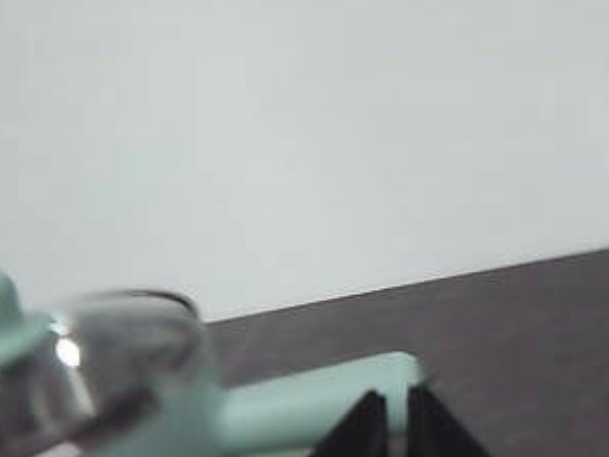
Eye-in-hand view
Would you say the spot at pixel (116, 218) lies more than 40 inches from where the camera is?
no
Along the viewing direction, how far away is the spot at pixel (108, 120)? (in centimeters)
Estimated at 81.1 centimeters.
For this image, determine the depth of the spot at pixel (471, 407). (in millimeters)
Somewhere near 554 millimeters.
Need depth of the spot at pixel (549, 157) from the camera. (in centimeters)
The spot at pixel (549, 157) sits about 73.1 centimeters away.
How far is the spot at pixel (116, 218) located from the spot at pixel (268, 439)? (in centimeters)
It comes to 50.9 centimeters.
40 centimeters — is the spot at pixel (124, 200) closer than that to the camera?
no
